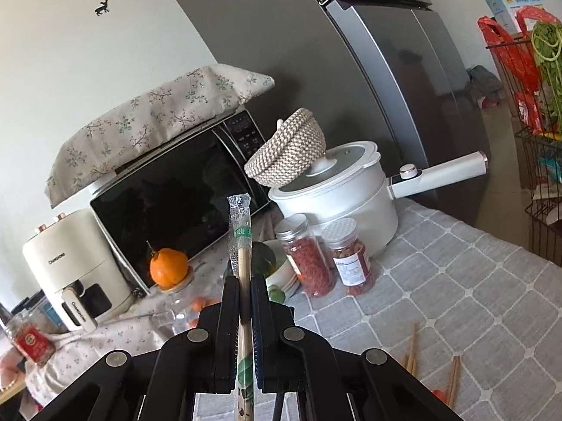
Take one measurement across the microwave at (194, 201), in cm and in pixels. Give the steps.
Real size ≈ 25.8 cm
Opposite edges: (155, 148), (220, 237)
Apparent size = √((220 − 155)² + (237 − 148)²) = 110 px
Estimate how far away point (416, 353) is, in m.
0.239
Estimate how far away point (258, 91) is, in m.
0.591
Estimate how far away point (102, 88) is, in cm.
75.4
